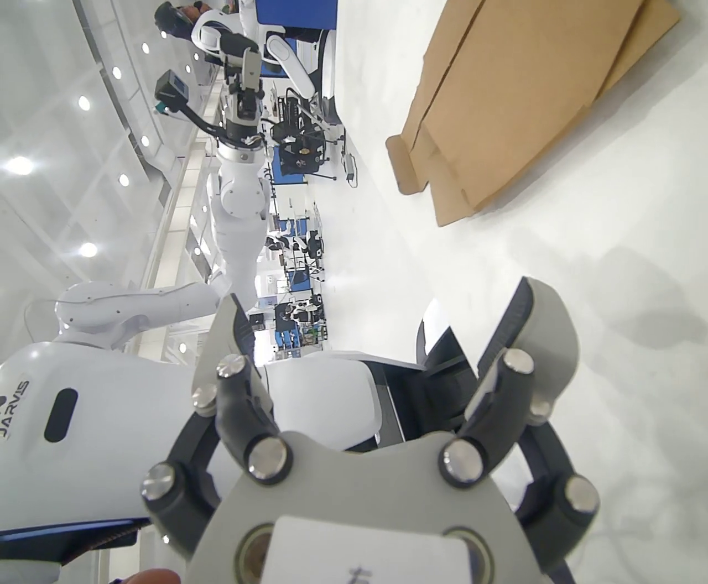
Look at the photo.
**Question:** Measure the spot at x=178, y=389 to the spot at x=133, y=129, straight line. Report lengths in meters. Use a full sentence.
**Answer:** As the crow flies, the spot at x=178, y=389 to the spot at x=133, y=129 is 6.57 meters.

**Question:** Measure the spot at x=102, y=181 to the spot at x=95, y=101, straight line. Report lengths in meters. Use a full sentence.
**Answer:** As the crow flies, the spot at x=102, y=181 to the spot at x=95, y=101 is 1.27 meters.

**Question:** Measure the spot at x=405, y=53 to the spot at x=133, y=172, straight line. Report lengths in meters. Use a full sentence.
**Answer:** As the crow flies, the spot at x=405, y=53 to the spot at x=133, y=172 is 6.49 meters.

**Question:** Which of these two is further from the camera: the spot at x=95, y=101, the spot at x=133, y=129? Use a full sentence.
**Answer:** Of the spot at x=95, y=101 and the spot at x=133, y=129, the camera is farther from the spot at x=133, y=129.

